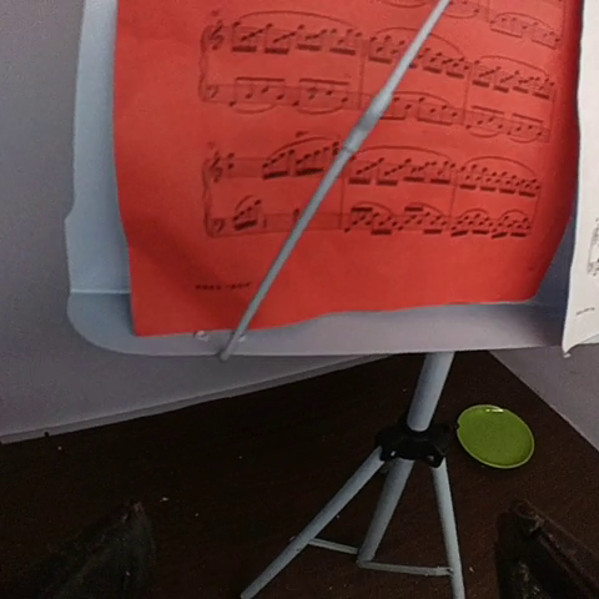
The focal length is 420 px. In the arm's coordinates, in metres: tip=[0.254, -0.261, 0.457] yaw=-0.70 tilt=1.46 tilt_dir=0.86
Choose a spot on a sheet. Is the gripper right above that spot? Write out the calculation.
Sheet: pixel (241, 96)
Spot straight below the gripper: below the image
Error right in the image ~ -0.038 m
Error up in the image ~ 0.091 m
Image right, in the arm's axes = (cos(yaw), sin(yaw)) = (cos(-0.70), sin(-0.70)) = (0.765, -0.644)
Image up, in the arm's axes = (-sin(yaw), cos(yaw)) = (0.644, 0.765)
Move = error right * image right + error up * image up = -0.038 * (0.765, -0.644) + 0.091 * (0.644, 0.765) = (0.030, 0.094) m
Target = tip + move = (0.254, -0.261) + (0.030, 0.094) = (0.284, -0.167) m
Length of the move = sqrt(0.030**2 + 0.094**2) = 0.099 m
Lined up (within 0.02 m)? 0.099 >= 0.02, so no
